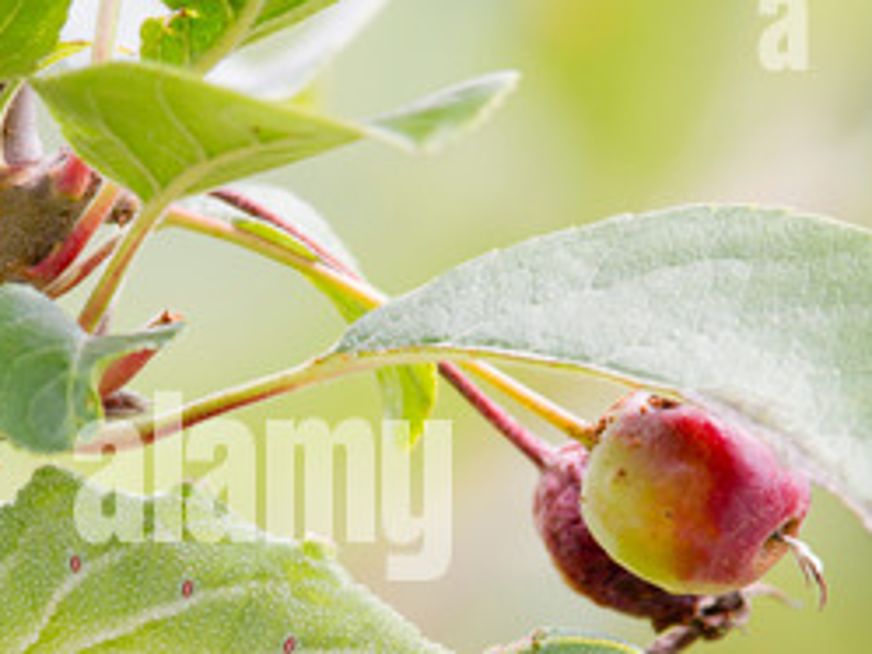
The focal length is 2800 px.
From the image, the width of the unripe apple seen at 688,498 is estimated at 1.6 cm.
